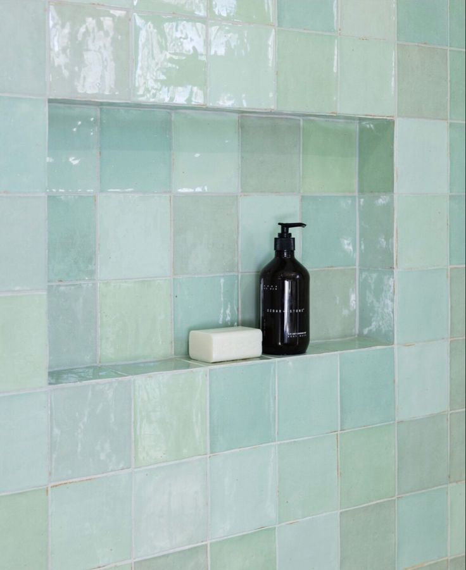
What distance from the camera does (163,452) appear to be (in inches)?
45.6

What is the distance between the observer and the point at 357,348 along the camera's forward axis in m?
1.36

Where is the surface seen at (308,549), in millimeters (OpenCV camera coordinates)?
(120, 420, 1312)

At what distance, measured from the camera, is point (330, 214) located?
4.69 feet

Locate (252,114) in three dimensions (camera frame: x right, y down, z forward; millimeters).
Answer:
(31, -274, 1326)

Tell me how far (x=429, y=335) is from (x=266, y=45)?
0.57 metres

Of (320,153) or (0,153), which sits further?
(320,153)

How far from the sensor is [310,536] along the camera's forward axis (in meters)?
1.31

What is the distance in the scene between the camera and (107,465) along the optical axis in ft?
3.64

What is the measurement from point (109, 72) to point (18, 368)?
40 centimetres

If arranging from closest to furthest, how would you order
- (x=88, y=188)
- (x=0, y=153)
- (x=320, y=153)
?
(x=0, y=153) → (x=88, y=188) → (x=320, y=153)

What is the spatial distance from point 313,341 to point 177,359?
267mm

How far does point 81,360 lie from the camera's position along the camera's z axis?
1200 mm

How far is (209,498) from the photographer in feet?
3.94

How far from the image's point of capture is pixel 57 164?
117 cm

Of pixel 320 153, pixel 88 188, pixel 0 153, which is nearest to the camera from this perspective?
pixel 0 153

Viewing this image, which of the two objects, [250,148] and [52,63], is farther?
[250,148]

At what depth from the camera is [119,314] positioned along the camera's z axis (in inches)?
48.4

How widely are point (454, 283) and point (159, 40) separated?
2.25 feet

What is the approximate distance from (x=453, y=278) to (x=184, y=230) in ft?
1.65

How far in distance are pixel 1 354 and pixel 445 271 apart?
0.80m

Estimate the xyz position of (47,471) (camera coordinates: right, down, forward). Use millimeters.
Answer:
(-236, 237, 1052)
